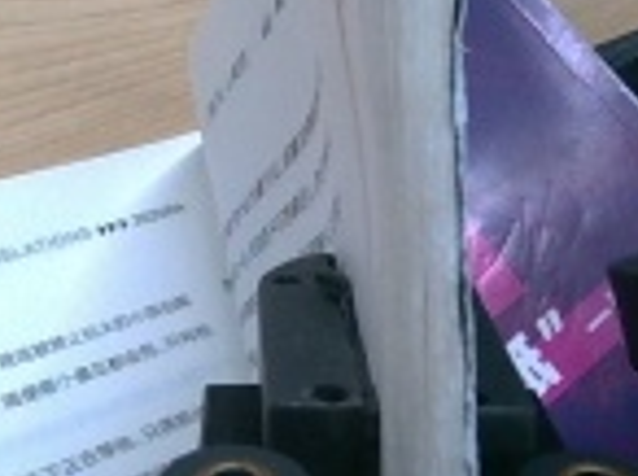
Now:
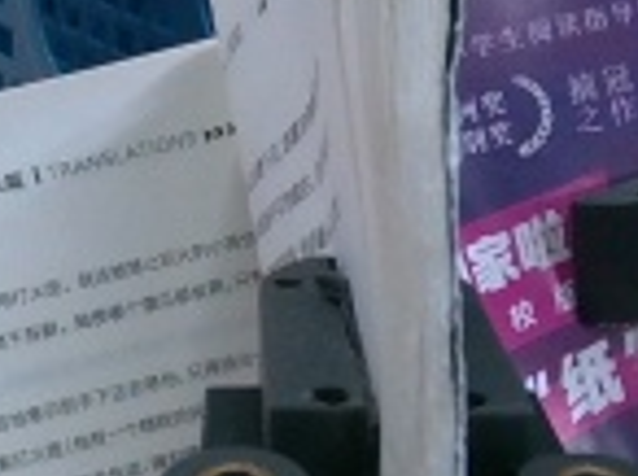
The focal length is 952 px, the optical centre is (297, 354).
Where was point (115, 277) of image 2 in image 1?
moved
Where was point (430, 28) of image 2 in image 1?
moved
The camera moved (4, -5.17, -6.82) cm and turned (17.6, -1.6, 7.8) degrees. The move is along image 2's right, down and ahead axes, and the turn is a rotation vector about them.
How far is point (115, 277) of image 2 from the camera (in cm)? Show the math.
Same point in image 1: it moved, so can't triangulate
Depth by eye ≈ 15.7 cm
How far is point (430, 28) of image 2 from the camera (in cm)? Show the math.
Same point in image 1: it moved, so can't triangulate
Depth by eye ≈ 7.3 cm
